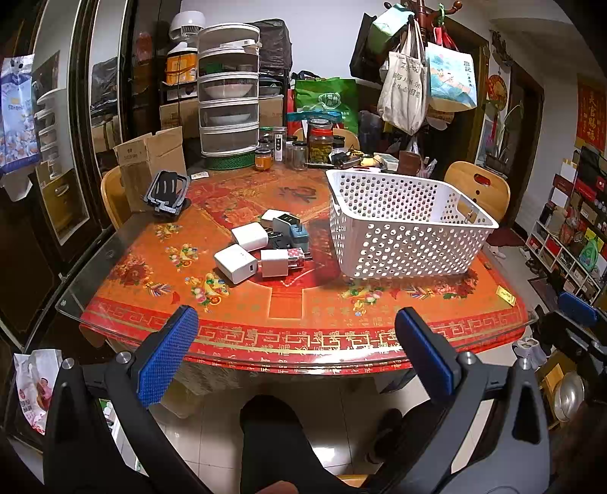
**Compare the black phone stand at pixel (167,194) with the empty white perforated basket at pixel (410,228): which one is closer to the camera?
A. the empty white perforated basket B. the black phone stand**
A

**How far away does the cardboard box at pixel (151,160) sit from the point where this was shot?
A. 239mm B. 494mm**
B

**Camera-to-tiered food cover at pixel (227,98) range?
A. 721mm B. 1416mm C. 367mm D. 187mm**
A

**What's the depth of pixel (325,208) in this frame?
A. 600mm B. 866mm C. 1805mm D. 1250mm**
A

**camera to the red patterned table at pixel (288,304) distance pls
A. 205mm B. 338mm**
B

